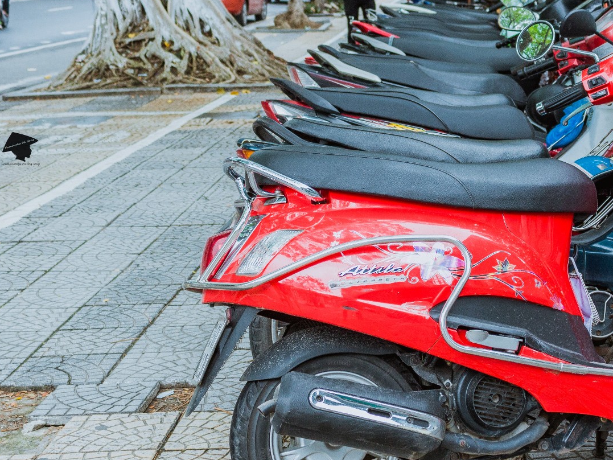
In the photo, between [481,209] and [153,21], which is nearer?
[481,209]

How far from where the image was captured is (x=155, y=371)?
426 centimetres

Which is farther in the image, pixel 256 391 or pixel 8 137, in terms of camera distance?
pixel 8 137

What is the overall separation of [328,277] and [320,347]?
0.20 metres

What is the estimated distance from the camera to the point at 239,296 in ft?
9.33

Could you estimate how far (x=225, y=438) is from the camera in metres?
3.61

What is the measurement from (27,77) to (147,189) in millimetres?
8240

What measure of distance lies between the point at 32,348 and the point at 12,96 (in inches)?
338

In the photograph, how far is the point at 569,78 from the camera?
5.02 metres

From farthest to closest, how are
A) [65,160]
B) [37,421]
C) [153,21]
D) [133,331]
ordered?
1. [153,21]
2. [65,160]
3. [133,331]
4. [37,421]

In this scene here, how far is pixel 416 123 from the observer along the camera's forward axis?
400 cm

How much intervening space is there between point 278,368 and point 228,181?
485 cm

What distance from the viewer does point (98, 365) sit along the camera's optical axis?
436 cm

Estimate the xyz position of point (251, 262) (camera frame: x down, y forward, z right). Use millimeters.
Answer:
(85, 2869, -144)

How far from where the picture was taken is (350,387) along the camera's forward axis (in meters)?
2.79

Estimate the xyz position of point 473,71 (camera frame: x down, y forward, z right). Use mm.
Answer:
(-831, 5556, 872)

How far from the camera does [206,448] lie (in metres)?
3.55

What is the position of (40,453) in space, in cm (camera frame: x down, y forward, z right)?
(73, 362, -87)

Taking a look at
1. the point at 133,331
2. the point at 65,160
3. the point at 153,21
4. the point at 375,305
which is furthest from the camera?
the point at 153,21

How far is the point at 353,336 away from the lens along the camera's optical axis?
9.44 ft

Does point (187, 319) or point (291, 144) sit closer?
point (291, 144)

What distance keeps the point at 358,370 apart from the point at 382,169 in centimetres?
54

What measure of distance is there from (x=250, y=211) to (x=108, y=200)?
4288 mm
